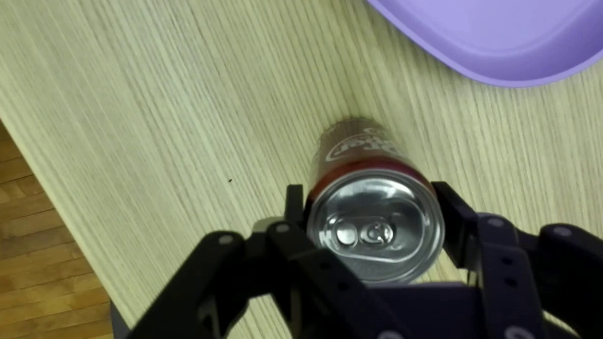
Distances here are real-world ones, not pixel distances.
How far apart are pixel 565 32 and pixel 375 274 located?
18.1 cm

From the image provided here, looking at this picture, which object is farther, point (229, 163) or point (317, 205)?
point (229, 163)

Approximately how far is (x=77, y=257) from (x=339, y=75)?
1240 mm

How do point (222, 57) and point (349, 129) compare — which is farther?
point (222, 57)

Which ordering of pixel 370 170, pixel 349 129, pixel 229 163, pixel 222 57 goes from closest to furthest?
pixel 370 170 < pixel 349 129 < pixel 222 57 < pixel 229 163

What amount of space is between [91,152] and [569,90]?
317 mm

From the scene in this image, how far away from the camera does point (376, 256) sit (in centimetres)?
14.6

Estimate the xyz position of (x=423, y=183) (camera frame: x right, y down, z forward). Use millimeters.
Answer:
(47, 5, 139)

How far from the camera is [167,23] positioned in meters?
0.226

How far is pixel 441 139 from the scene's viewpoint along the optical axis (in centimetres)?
23.6

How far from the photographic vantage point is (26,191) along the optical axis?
1103 mm

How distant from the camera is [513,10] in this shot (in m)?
0.208

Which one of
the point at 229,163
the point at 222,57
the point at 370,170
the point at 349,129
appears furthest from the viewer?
the point at 229,163

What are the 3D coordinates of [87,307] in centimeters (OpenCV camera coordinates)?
(-71.9, 46.4, 122.0)

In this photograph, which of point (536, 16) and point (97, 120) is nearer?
point (536, 16)

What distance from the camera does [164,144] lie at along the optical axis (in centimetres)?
25.1

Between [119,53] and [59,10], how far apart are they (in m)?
0.044

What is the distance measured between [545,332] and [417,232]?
7.2 cm

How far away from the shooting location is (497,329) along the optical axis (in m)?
0.071

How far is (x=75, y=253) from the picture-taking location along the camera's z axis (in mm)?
1157

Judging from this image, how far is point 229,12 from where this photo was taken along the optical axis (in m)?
0.222

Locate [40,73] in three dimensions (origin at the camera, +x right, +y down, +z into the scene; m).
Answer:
(-0.176, -0.065, 0.242)

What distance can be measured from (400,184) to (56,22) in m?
0.239
